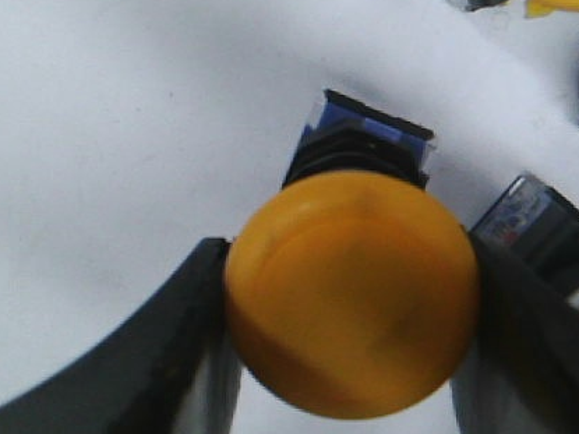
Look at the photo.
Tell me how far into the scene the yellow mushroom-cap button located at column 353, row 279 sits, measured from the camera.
0.101 m or so.
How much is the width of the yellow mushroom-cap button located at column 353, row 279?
Probably around 0.038 m.
